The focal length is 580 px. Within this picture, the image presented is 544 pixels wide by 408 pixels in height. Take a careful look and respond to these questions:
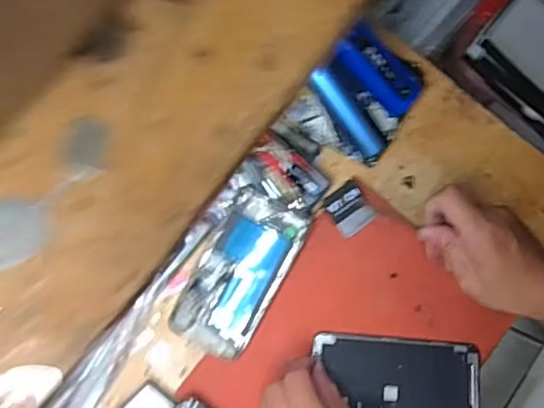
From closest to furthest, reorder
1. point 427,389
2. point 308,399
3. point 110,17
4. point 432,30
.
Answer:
point 110,17
point 308,399
point 427,389
point 432,30

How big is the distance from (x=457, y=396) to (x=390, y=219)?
16.9cm

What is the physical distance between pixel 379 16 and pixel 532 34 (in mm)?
169

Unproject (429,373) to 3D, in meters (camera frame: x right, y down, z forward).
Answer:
(0.142, 0.152, 0.494)

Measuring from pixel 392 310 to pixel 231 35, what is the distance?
414mm

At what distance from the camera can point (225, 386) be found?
49.5 cm

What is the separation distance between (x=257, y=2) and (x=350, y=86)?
381 mm

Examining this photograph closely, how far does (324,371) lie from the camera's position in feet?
1.576

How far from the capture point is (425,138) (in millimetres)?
535

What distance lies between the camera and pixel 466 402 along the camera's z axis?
48.3 cm

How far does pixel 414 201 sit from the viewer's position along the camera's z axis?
0.529m

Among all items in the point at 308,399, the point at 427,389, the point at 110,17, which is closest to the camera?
the point at 110,17

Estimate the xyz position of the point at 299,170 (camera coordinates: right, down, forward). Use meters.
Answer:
(0.027, -0.029, 0.524)

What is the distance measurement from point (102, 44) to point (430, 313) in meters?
0.436

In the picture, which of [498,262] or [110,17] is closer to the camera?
[110,17]

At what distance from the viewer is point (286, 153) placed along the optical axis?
20.78 inches

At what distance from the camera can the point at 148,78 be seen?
137 mm

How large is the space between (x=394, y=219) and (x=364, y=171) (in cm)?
5.2

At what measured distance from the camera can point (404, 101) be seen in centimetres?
50.2

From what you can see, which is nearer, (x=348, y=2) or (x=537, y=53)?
(x=348, y=2)

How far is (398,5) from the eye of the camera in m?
0.639

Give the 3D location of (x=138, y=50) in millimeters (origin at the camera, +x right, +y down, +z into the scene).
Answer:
(-29, -34, 137)

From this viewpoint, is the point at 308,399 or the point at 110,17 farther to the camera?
the point at 308,399
